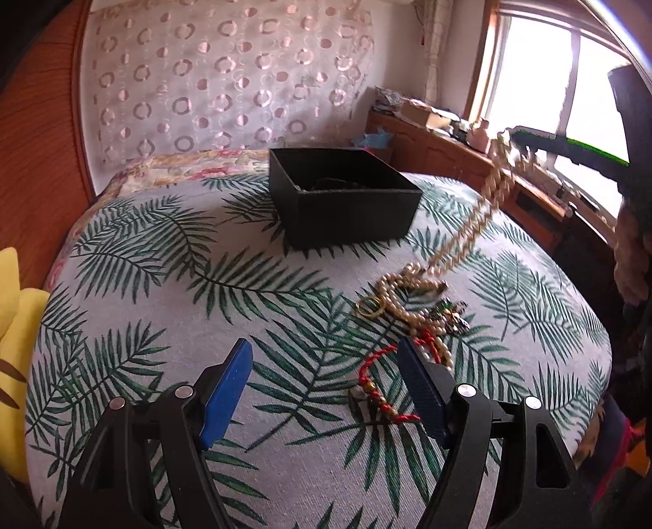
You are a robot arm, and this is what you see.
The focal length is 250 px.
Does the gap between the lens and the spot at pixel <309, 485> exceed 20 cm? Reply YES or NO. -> NO
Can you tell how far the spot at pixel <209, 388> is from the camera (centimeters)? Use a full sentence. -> In camera coordinates, the spot at pixel <209, 388> has a depth of 7.5 cm.
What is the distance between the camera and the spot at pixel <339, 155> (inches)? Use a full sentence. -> The camera sees the spot at pixel <339, 155> at a depth of 11.6 in.
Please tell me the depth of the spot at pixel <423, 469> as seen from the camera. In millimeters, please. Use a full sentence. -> The spot at pixel <423, 469> lies at roughly 102 mm from the camera.
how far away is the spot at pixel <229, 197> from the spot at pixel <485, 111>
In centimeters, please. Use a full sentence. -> Taking depth into account, the spot at pixel <485, 111> and the spot at pixel <229, 197> are 215.7 cm apart.
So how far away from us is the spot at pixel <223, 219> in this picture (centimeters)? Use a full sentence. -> The camera is separated from the spot at pixel <223, 219> by 24.3 cm.
